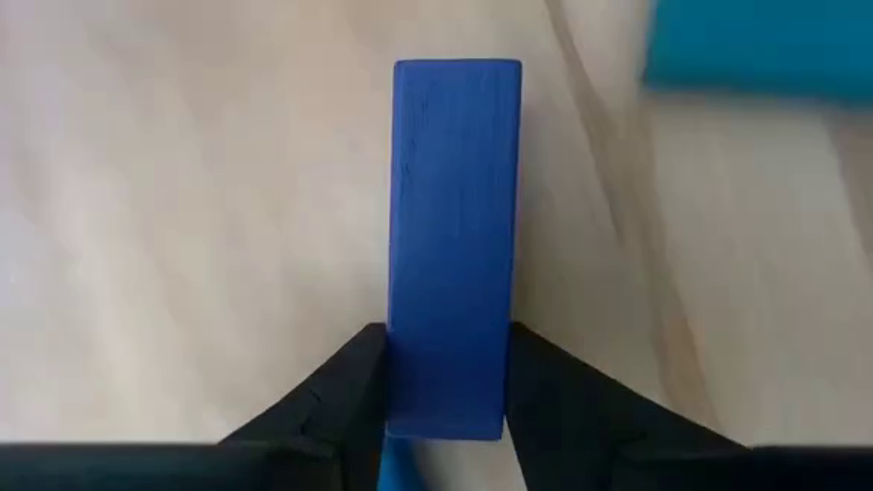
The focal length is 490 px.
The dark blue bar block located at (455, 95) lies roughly 5.5 cm from the fingertips.
